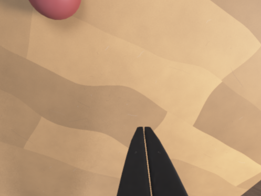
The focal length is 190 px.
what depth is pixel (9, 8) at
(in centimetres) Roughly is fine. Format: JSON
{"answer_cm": 17}
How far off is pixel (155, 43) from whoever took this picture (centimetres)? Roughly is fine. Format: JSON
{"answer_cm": 19}
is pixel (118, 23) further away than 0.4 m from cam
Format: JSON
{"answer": false}
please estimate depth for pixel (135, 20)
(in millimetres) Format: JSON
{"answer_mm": 179}
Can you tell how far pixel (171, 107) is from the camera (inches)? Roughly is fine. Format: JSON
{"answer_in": 9}
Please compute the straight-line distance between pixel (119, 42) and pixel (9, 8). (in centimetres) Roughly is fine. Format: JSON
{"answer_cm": 10}
